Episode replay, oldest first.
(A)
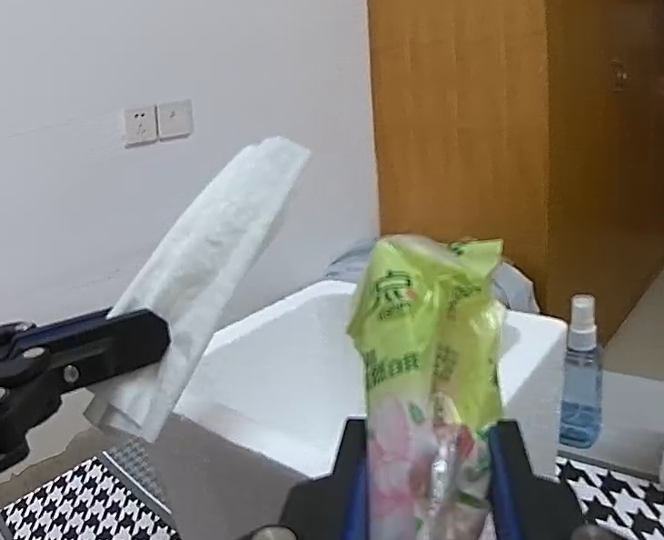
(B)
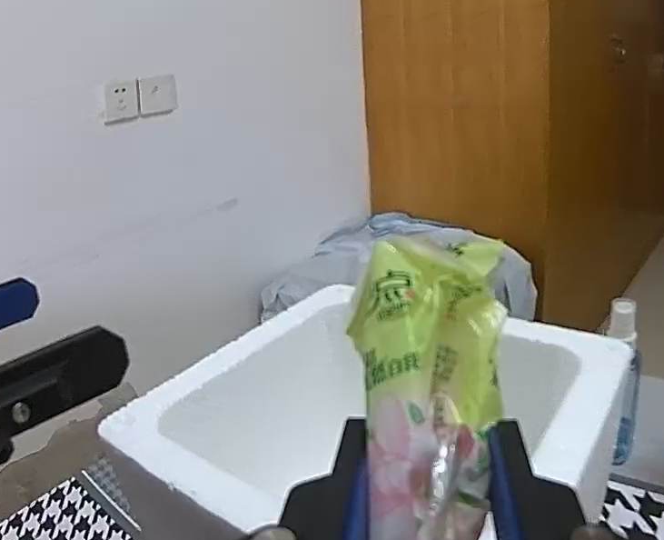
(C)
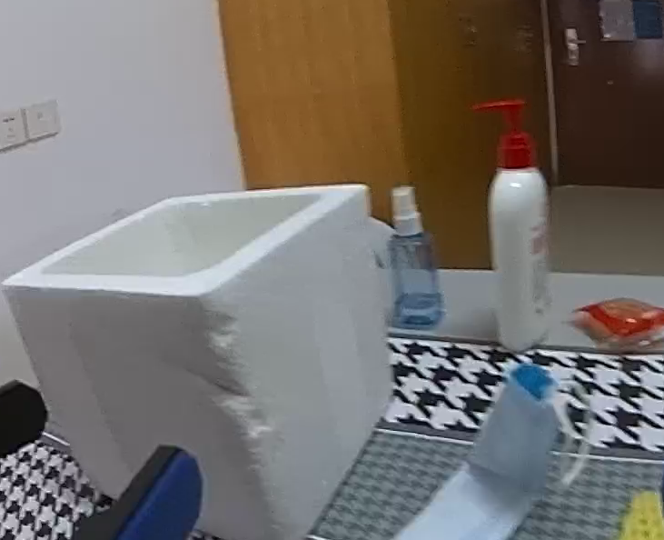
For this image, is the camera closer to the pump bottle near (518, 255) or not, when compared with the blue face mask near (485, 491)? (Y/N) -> N
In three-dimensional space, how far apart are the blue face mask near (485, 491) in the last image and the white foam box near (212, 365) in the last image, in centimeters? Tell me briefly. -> Estimated: 16.8 centimeters.
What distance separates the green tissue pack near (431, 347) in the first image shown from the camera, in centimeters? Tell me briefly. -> 11.1 centimeters.
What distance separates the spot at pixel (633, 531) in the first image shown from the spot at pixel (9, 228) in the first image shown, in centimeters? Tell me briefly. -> Approximately 114.2 centimeters.
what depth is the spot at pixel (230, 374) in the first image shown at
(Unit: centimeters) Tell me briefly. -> Its depth is about 31.5 centimeters.
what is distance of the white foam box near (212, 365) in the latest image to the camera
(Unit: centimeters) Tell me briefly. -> I'd estimate 23.9 centimeters.
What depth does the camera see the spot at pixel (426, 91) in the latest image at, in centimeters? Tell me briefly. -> It's roughly 165.6 centimeters from the lens.
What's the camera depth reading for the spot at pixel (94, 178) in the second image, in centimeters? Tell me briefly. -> That's 108.5 centimeters.
